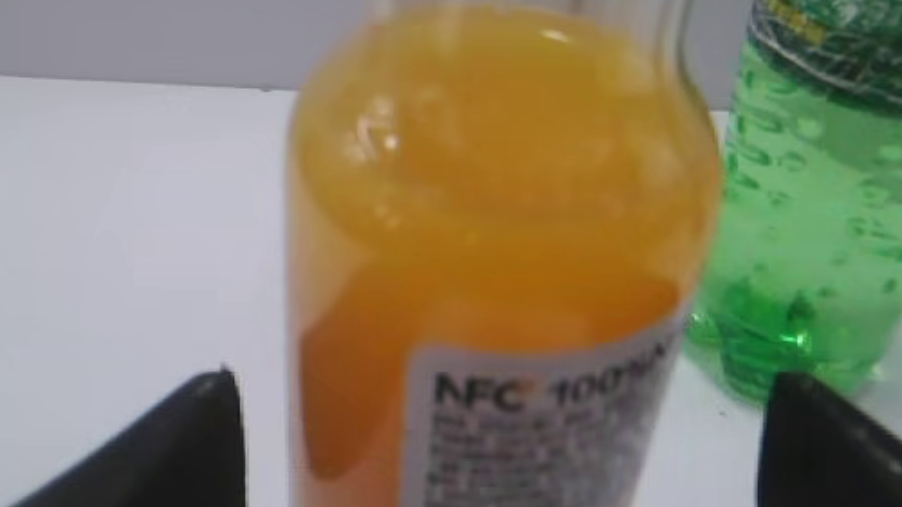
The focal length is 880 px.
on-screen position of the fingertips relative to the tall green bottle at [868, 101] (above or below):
below
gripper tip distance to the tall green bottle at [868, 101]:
0.127m
